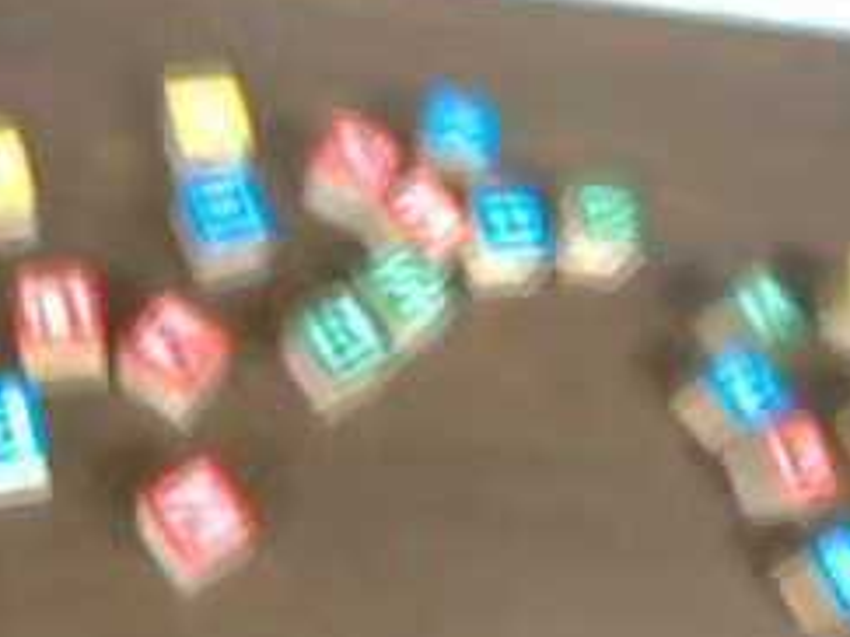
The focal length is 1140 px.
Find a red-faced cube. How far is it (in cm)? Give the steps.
Location: (173, 355)
Edges: (145, 405), (200, 312)
Apparent span = √((200 - 145)² + (405 - 312)²) = 108 px
Actual span ≈ 4.3 cm
Distance from the camera = focal length × actual span / apparent span = 1140 × 4.3 / 108 = 45.4 cm
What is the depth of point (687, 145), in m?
0.572
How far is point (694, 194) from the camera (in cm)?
56.1
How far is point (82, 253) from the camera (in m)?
0.466
